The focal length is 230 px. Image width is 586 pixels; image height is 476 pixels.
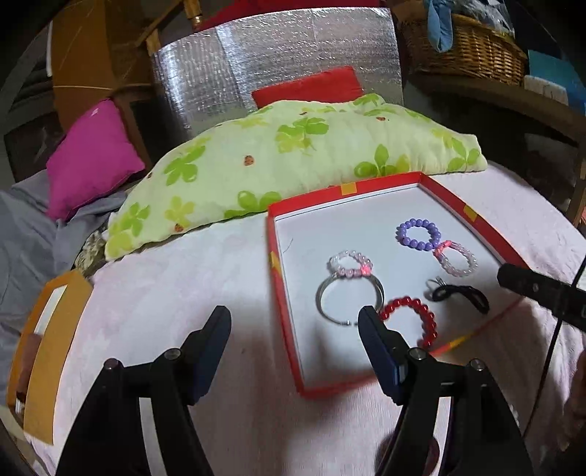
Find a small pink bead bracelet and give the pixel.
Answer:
(350, 264)

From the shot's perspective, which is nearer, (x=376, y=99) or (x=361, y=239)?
(x=361, y=239)

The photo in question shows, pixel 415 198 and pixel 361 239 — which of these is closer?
pixel 361 239

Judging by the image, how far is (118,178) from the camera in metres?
0.51

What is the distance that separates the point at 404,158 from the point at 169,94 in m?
0.94

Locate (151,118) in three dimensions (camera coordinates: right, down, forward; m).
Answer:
(-0.589, -0.557, 0.678)

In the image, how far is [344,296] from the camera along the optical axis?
0.21 metres

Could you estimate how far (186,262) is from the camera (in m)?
0.32

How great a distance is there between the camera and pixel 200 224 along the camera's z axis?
0.38m

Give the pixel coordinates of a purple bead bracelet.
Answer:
(418,233)

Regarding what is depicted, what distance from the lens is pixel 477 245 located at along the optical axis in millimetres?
214

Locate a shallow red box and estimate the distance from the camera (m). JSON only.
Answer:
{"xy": [280, 293], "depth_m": 0.206}

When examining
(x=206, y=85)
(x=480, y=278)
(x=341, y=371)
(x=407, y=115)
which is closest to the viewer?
(x=341, y=371)

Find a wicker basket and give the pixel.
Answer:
(465, 51)

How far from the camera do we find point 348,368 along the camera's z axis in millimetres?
159

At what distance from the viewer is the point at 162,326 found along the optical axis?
22.9 cm

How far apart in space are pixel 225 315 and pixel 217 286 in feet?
0.54

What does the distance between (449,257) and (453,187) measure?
0.716 ft

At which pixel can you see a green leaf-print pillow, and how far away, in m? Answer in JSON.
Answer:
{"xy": [293, 161], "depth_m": 0.346}

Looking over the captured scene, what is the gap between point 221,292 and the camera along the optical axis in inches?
10.06

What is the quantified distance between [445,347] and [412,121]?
0.44 meters

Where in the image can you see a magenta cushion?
(92, 157)

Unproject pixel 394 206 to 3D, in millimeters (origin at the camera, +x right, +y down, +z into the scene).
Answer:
(151, -66, 303)
